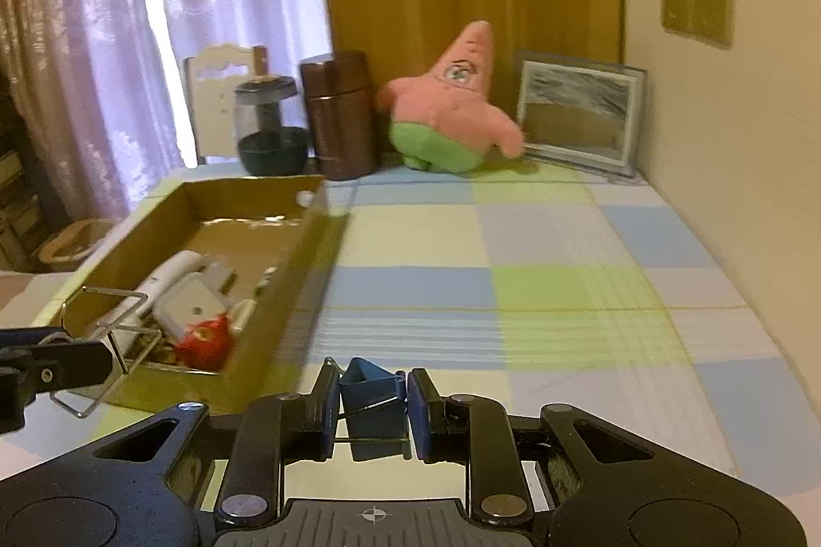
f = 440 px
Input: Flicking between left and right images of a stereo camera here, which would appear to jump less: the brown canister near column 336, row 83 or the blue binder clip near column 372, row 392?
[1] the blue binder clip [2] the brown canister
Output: [2] the brown canister
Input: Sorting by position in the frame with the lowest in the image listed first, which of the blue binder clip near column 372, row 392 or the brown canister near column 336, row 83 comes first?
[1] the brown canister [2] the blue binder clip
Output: [2] the blue binder clip
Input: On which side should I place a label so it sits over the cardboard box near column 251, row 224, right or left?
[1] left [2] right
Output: [1] left
